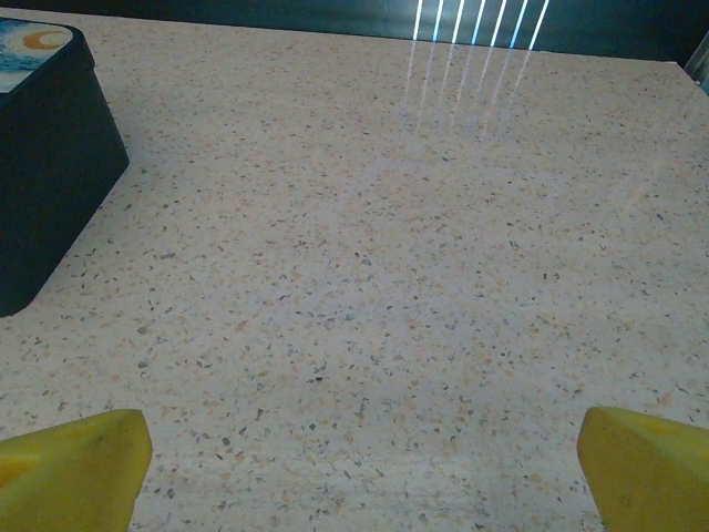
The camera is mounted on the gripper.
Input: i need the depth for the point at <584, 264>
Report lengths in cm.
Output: 23.7 cm
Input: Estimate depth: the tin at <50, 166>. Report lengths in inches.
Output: 7.8 in
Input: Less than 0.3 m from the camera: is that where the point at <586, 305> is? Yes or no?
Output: yes
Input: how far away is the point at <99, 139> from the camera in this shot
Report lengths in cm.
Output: 23.1 cm
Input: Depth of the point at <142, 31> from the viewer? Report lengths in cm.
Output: 38.3 cm
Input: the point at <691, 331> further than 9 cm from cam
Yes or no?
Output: yes
